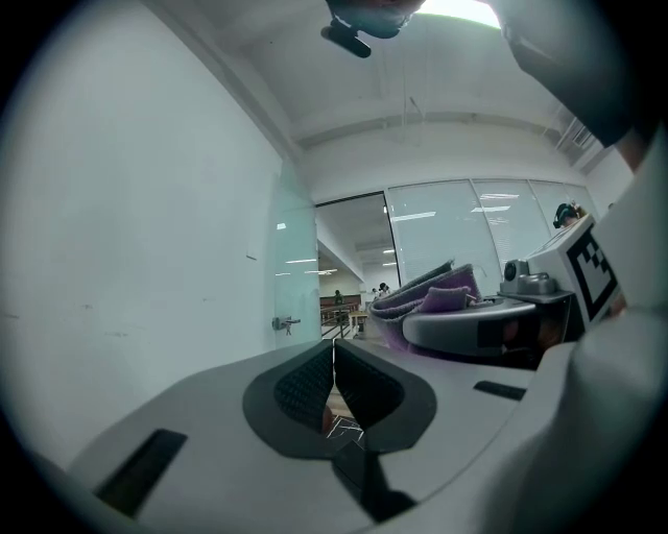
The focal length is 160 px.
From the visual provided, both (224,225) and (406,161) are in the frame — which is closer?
(224,225)

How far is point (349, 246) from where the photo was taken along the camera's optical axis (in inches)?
92.72

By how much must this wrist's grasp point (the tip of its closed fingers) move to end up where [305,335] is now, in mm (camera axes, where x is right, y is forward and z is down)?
(-257, 1203, 566)

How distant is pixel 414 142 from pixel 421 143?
8.0cm

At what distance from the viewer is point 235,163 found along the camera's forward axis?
79.2cm

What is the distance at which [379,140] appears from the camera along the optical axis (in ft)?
5.537

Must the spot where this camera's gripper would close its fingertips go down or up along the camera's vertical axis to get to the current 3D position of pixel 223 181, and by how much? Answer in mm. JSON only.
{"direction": "up", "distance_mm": 527}

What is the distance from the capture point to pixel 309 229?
1688 mm

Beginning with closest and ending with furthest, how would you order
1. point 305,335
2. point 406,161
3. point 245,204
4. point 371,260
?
point 245,204 → point 305,335 → point 406,161 → point 371,260

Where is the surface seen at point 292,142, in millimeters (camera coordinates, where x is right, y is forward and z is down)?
(-529, 1708, -1602)

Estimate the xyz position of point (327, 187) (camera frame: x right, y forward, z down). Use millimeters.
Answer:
(-78, 1823, -966)

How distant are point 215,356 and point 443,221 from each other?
2.097 m

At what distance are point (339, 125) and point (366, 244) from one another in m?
1.650

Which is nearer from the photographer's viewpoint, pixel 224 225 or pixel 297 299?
pixel 224 225

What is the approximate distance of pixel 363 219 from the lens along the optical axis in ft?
6.957

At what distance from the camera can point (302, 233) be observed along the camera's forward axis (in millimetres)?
1538

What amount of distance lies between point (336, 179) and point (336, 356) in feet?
6.671

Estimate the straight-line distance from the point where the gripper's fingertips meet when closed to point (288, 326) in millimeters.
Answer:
874

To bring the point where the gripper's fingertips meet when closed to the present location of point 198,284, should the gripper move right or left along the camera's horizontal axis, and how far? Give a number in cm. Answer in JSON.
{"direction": "left", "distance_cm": 61.6}

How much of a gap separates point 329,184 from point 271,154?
2.685 ft

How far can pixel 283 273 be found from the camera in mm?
1187

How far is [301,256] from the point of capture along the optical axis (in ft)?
4.781

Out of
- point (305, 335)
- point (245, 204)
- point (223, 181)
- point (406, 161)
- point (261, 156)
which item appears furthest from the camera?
point (406, 161)

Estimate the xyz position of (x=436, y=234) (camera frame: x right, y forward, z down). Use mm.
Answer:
(1052, 1427, -320)

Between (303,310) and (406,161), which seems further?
(406,161)

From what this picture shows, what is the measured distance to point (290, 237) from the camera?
1.340m

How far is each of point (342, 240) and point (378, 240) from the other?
52.3 cm
